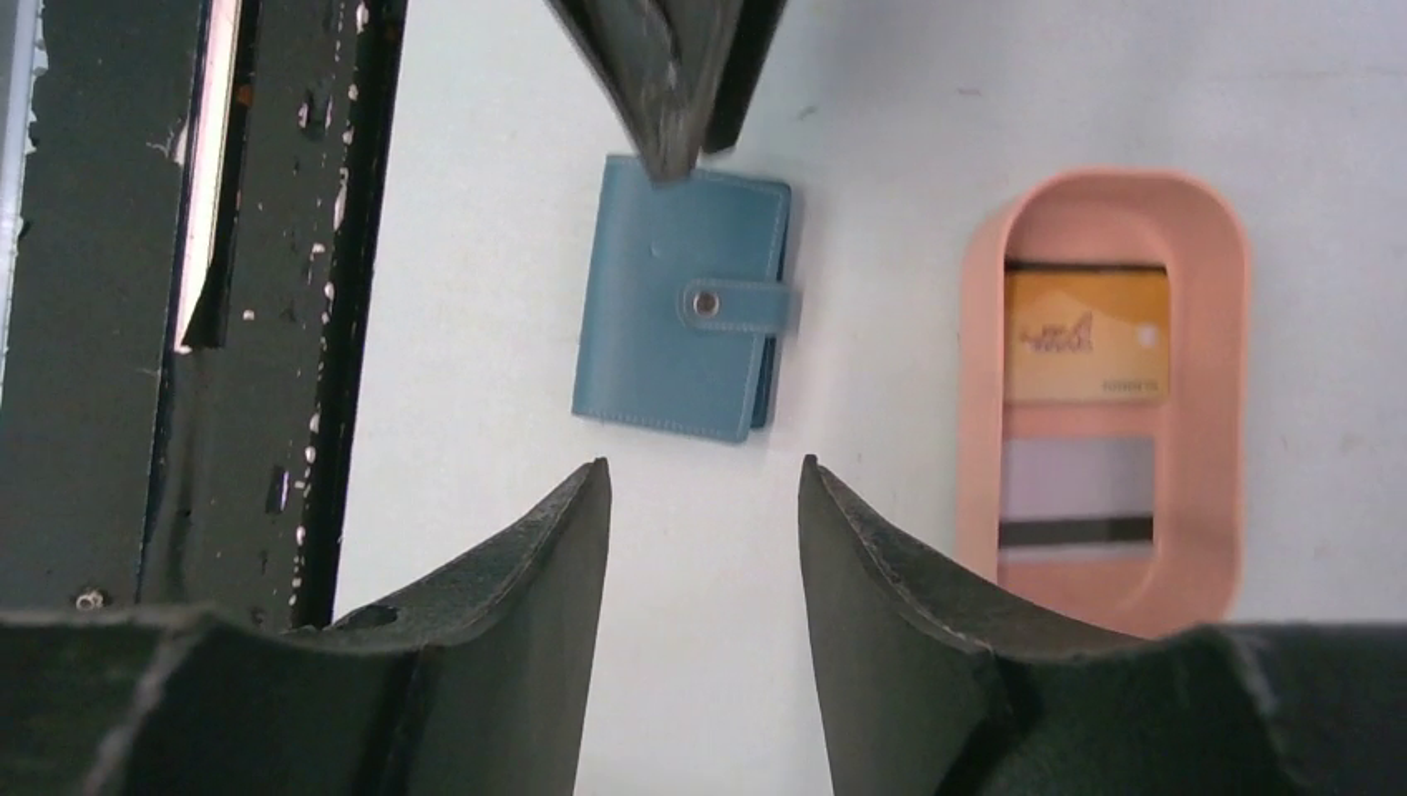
If the photo is rotated 180 degrees, on which side of the wallet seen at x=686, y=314 does the orange-yellow card seen at x=1087, y=314 appear, right or left?
Left.
If the gripper were lined up over the orange-yellow card seen at x=1087, y=314 but meant to reach the wallet, which way should it shift in the image, right or left?
Left.
